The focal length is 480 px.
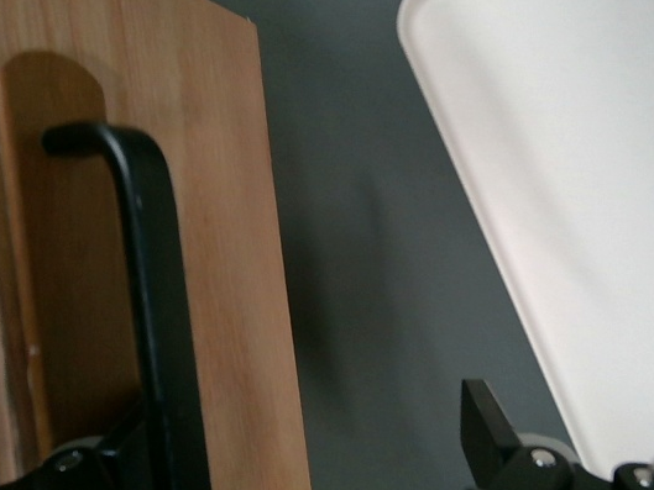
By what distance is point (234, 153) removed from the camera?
0.20 meters

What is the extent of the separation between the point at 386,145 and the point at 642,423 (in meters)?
0.25

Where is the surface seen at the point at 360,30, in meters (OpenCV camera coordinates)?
(0.025, -0.162, 0.351)

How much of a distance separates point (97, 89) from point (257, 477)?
0.490 feet

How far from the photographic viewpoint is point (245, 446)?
7.22 inches

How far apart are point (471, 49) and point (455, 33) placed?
16 mm

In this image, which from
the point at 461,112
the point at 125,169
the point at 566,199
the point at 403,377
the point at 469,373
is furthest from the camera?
the point at 403,377

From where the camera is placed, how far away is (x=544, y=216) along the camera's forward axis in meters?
0.31

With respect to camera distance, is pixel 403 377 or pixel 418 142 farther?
pixel 403 377

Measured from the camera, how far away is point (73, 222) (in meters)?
0.14

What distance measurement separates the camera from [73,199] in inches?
5.39

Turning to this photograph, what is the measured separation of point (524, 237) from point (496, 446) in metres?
0.23

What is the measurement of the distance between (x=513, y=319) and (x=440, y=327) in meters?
0.05

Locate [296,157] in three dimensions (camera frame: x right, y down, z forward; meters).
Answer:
(-0.025, -0.072, 0.390)

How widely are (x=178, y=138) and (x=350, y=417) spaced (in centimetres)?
29.5

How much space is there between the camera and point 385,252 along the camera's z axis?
363mm

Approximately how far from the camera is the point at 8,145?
0.12 m

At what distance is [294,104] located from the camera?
385mm

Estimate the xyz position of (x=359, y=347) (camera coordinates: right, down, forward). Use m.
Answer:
(0.026, 0.082, 0.384)

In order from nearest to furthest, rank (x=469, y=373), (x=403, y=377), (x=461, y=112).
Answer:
(x=461, y=112), (x=469, y=373), (x=403, y=377)

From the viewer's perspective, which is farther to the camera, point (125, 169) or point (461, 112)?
point (461, 112)

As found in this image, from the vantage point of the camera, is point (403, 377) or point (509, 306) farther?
point (403, 377)

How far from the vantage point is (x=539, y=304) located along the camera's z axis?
31.4 cm
